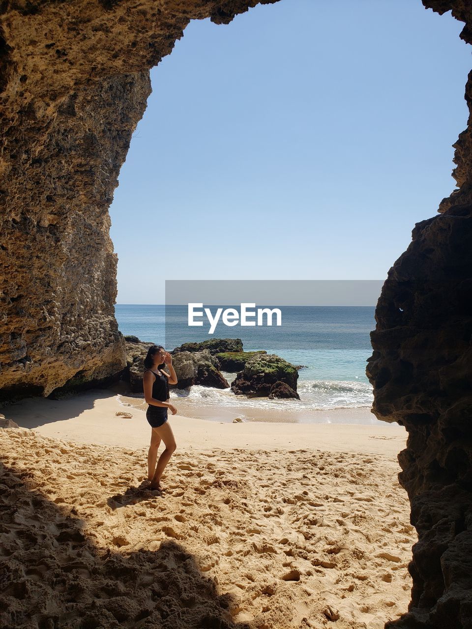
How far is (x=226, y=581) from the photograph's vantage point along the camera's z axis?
3.40 m

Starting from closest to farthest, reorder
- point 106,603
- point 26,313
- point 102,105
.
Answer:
point 106,603 < point 26,313 < point 102,105

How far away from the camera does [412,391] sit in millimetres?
3881

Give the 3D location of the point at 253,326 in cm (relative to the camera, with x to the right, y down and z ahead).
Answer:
(343, 237, 7925)

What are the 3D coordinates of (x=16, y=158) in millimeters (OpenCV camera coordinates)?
(-2447, -1739, 4508)

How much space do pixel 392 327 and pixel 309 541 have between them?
2.40 metres

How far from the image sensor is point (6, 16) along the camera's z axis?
3.18 metres

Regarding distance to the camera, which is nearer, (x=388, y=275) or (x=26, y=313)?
(x=388, y=275)

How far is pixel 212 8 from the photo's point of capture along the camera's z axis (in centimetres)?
365

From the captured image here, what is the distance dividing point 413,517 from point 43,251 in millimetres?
6618

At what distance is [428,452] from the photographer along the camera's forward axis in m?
3.65

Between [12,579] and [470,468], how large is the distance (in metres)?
3.48

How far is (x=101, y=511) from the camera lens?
14.1ft

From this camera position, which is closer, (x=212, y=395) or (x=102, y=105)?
(x=102, y=105)

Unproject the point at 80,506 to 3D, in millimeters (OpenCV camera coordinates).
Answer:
(-1674, 2065, 4340)

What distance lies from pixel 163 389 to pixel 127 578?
7.23ft

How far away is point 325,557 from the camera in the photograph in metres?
3.89

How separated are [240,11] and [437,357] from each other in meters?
3.68

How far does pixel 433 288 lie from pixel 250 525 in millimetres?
3144

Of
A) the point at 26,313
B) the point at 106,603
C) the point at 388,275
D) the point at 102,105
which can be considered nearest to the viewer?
the point at 106,603

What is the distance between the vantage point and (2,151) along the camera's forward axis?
13.8 ft

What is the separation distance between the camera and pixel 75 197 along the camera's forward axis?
6875 millimetres

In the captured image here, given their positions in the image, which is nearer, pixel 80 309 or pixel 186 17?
pixel 186 17
